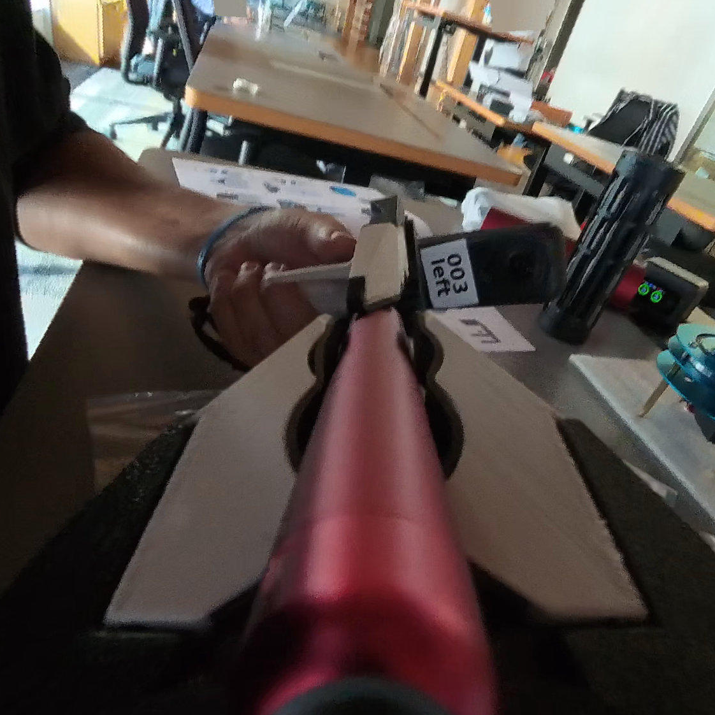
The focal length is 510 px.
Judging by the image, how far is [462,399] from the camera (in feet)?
0.322

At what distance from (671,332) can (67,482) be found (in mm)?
650

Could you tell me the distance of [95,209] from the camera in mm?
378

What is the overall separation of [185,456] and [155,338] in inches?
11.61

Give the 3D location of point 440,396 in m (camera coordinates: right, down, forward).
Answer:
(0.017, 0.008, 0.100)

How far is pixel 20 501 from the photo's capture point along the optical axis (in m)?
0.239

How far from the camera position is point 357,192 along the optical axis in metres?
0.734

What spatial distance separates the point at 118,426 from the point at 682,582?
0.929ft

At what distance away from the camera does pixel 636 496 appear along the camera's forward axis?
3.00 inches

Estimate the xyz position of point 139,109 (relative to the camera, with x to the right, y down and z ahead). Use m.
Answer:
(-1.445, -1.659, 3.583)

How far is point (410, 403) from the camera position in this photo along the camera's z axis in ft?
0.285

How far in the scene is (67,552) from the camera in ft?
0.237

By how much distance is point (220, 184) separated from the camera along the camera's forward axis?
62.1 cm

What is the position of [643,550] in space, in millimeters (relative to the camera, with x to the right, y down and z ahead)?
(40, 27, 68)

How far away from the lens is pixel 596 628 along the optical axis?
2.35 inches
